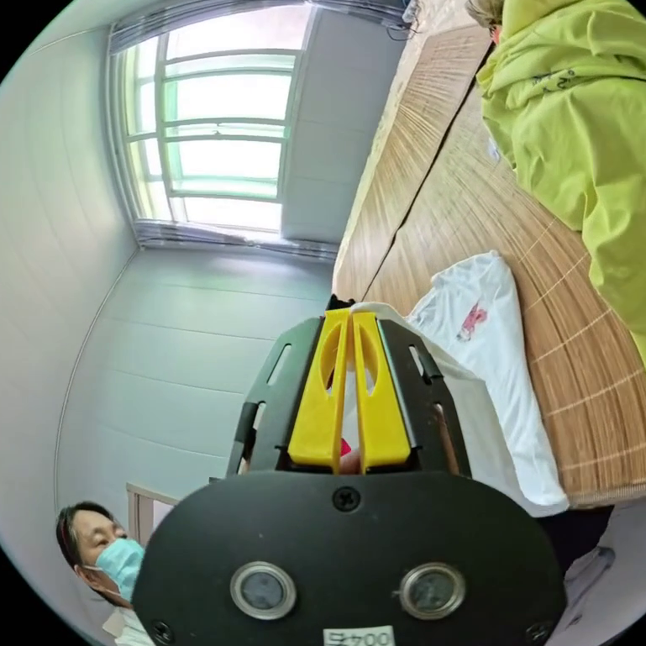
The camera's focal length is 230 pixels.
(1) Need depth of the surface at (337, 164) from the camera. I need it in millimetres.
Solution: 2090 mm
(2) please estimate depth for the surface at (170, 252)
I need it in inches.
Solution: 111.7 in
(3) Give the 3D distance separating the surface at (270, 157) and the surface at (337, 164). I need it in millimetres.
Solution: 747 mm
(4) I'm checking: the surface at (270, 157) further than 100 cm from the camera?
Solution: yep
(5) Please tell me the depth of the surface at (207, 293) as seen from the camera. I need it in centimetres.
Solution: 265.6 cm
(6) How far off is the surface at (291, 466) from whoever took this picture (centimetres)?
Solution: 6.2 cm
